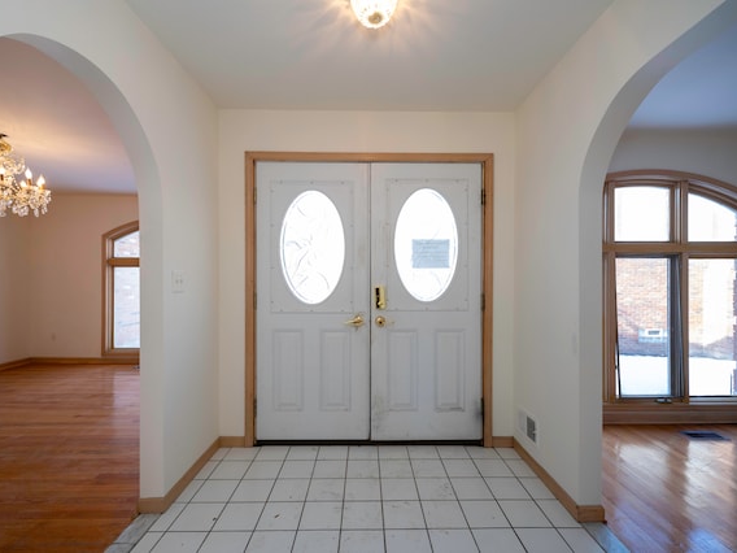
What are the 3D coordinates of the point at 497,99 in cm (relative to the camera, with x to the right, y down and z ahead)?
(97, -132, 310)

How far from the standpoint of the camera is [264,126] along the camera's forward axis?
328cm

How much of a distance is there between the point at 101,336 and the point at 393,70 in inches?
255

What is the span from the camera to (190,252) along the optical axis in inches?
106

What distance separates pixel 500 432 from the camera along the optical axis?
10.8 ft

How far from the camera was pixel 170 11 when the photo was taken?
209 cm

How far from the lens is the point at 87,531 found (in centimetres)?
222

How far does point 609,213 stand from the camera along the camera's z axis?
4.00 m

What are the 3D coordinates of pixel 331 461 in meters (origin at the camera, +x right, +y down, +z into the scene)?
(-0.27, 1.35, 3.02)

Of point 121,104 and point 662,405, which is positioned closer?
point 121,104

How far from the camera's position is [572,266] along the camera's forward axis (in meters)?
2.38

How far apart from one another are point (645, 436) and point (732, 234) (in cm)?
220

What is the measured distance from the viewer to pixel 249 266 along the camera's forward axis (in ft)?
10.7

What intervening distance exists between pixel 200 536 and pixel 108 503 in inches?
31.1

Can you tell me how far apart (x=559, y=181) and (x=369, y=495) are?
2261mm

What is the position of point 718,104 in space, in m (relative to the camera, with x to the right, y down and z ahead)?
(2.75, -1.35, 3.26)

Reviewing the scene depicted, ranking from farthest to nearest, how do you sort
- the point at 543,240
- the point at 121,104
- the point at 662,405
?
1. the point at 662,405
2. the point at 543,240
3. the point at 121,104

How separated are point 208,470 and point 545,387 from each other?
2370mm

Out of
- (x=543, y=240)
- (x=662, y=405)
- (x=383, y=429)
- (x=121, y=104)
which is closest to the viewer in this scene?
(x=121, y=104)

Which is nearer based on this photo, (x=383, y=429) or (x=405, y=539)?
(x=405, y=539)

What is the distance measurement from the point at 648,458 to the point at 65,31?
435cm

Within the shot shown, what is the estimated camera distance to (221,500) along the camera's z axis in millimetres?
2500

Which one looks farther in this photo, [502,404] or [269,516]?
[502,404]
